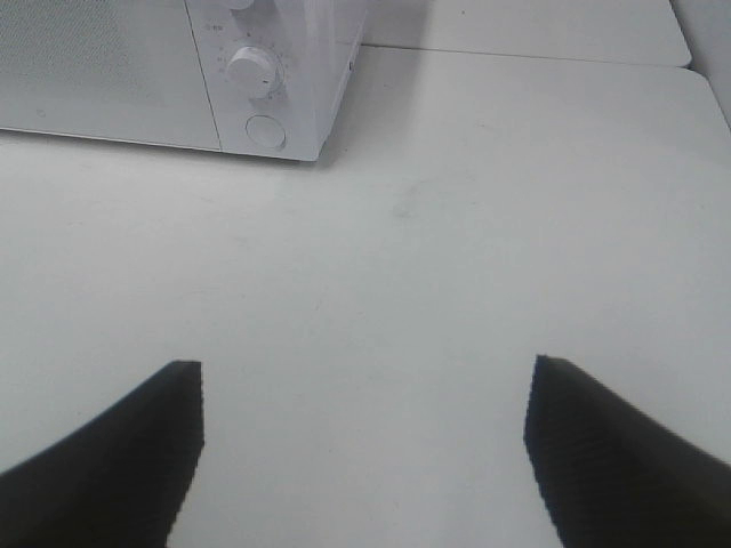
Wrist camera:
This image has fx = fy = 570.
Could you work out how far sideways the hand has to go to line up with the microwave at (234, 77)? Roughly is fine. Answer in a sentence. The lateral move that lines the hand up with the microwave at (234, 77) is 0.10 m left.
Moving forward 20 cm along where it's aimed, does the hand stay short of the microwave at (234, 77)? Yes
